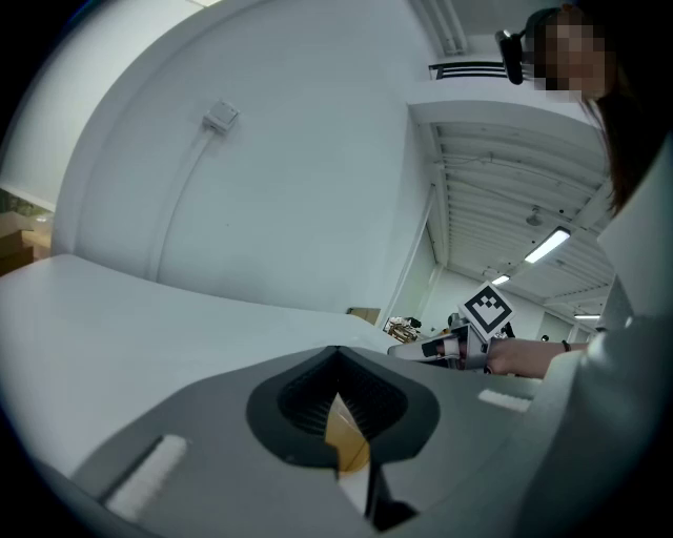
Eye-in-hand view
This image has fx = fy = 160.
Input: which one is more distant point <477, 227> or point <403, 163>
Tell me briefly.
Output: Of point <477, 227> and point <403, 163>, the more remote from the camera is point <477, 227>.
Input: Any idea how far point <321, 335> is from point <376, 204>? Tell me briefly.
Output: Point <321, 335> and point <376, 204> are 87.6 centimeters apart.
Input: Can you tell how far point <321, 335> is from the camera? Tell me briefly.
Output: From the lens, point <321, 335> is about 48.7 centimeters away.
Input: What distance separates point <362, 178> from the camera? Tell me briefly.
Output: Point <362, 178> lies at roughly 81.1 centimeters from the camera.
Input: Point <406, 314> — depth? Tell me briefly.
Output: From where the picture was taken, point <406, 314> is about 353.5 centimeters away.
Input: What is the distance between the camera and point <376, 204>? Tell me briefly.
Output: Point <376, 204> sits 99.2 centimeters from the camera.
